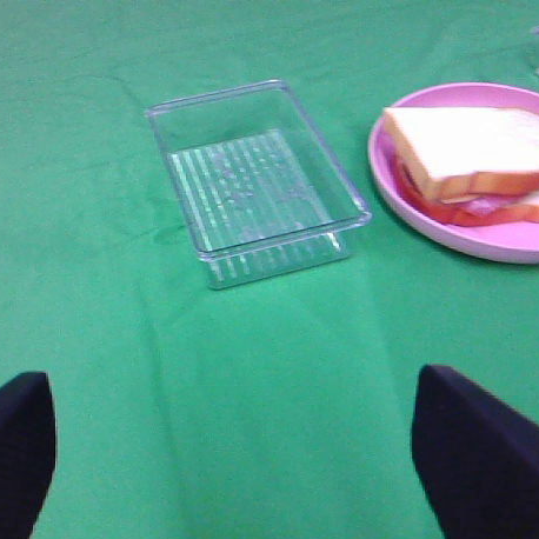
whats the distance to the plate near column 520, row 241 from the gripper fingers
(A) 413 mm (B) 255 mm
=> A
